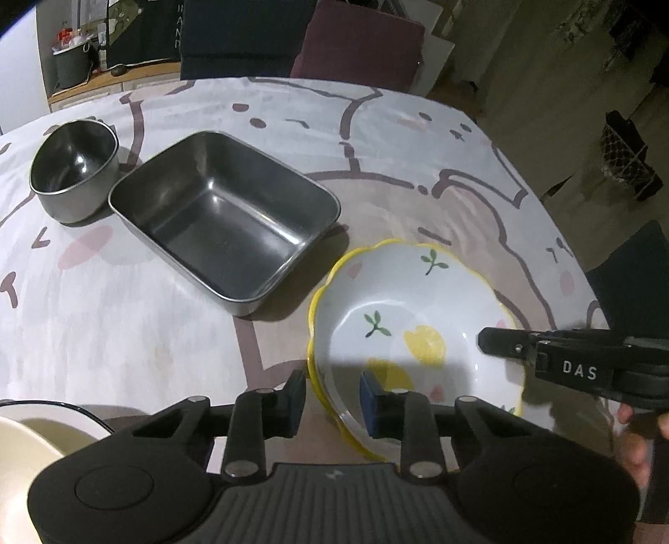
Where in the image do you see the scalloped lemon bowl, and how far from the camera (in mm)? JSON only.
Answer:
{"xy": [417, 331], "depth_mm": 216}

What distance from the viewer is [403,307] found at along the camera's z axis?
0.222 metres

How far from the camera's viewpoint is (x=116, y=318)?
17.0 centimetres

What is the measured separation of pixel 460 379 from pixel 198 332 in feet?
0.595

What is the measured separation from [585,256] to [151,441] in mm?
2541

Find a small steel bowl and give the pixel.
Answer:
[73,167]

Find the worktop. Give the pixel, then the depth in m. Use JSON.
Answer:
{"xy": [126, 327], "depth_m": 0.169}

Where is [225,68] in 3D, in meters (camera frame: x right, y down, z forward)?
(-0.344, -0.758, 0.743)

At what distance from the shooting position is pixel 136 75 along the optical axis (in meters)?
1.148

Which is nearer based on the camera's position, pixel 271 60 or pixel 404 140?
pixel 404 140

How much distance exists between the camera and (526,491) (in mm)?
46

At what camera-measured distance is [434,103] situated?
45.2cm

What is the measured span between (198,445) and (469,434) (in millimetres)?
75

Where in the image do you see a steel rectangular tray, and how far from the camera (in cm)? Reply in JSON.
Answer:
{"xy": [226, 214], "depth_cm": 22.9}

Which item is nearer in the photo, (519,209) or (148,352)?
(148,352)

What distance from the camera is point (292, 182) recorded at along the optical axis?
20.8 cm

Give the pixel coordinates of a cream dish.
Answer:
(25,444)

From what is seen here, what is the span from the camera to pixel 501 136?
2.156 m

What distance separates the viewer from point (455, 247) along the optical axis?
281 millimetres

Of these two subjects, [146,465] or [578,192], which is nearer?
[146,465]

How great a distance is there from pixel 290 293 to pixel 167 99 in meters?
0.305

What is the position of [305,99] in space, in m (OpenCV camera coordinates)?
(-0.036, -0.263, 0.338)
